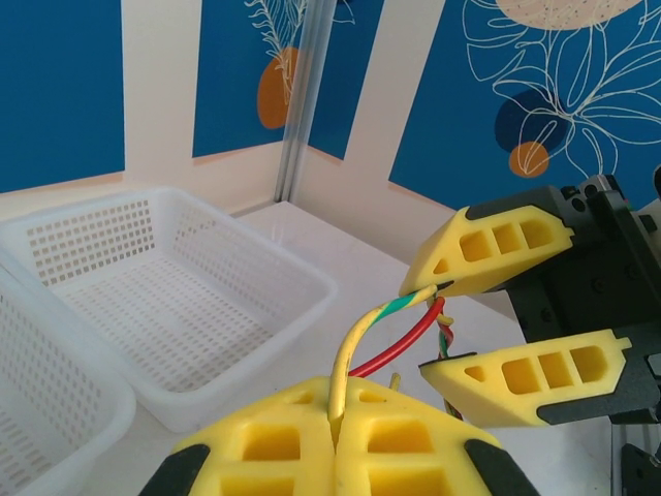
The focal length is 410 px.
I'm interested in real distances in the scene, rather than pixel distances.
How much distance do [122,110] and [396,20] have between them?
19.18 inches

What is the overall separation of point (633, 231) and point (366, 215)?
73.2 centimetres

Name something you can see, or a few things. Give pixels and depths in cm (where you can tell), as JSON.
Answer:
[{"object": "white baskets", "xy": [155, 310], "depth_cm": 53.4}, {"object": "cables", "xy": [356, 341]}]

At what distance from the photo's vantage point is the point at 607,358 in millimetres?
133

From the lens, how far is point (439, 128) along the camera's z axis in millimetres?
740

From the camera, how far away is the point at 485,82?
2.209ft

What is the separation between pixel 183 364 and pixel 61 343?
0.486ft

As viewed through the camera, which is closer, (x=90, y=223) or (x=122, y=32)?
(x=122, y=32)

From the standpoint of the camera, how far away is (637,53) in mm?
560

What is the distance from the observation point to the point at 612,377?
0.131m

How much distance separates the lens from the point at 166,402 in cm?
32.0

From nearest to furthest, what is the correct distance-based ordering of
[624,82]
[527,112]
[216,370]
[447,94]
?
[216,370] < [624,82] < [527,112] < [447,94]

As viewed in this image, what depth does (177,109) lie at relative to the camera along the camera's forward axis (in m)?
0.625

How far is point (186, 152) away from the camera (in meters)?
0.679

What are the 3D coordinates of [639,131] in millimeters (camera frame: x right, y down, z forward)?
(449, -168, 585)

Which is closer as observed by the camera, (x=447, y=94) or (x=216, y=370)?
(x=216, y=370)

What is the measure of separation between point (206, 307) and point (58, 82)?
326 millimetres

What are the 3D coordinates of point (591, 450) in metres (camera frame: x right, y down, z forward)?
(0.331, 0.257, 0.511)
